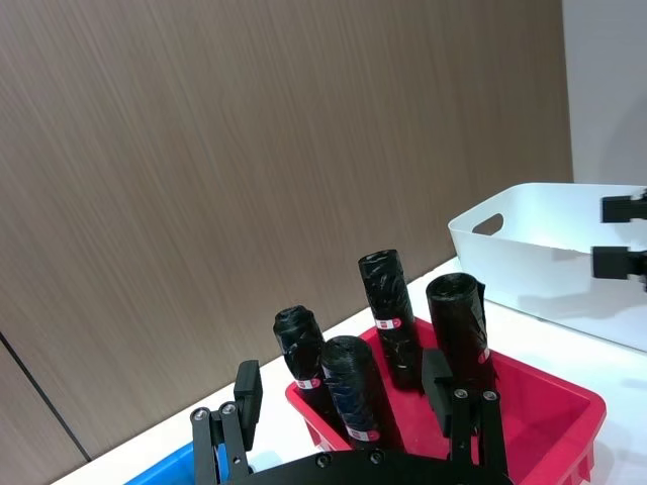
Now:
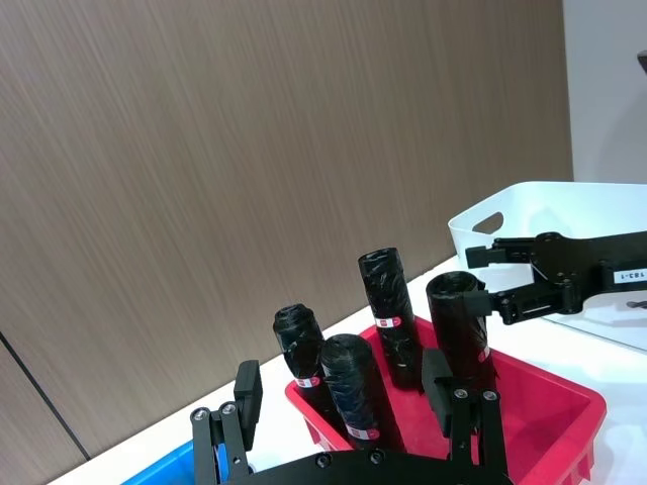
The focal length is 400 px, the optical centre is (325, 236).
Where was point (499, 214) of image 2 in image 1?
[499, 216]
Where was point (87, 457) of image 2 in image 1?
[88, 458]
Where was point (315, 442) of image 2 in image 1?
[316, 443]
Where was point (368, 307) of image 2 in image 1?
[368, 309]
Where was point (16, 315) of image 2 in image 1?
[17, 317]
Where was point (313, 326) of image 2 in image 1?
[314, 328]
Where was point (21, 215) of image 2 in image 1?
[22, 217]
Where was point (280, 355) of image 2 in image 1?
[280, 356]
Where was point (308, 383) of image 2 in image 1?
[309, 384]
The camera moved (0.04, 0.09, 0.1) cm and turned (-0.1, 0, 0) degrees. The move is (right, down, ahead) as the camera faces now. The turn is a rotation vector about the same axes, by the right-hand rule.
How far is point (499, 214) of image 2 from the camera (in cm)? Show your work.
Match in image 1: (499, 216)
Lens distortion: small
With the camera's turn undone = (499, 216) rotated by (0.1, 0, 0) degrees = (499, 215)
Disparity in y = 215 − 214 = 1 px, too small to triangulate
Depth ≈ 72.2 cm
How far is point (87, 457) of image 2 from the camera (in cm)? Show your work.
Match in image 1: (88, 458)
Lens distortion: small
With the camera's turn undone = (88, 458) rotated by (0.1, 0, 0) degrees = (88, 457)
Disparity in x = 88 − 87 = 1 px, too small to triangulate
Depth ≈ 50.1 cm
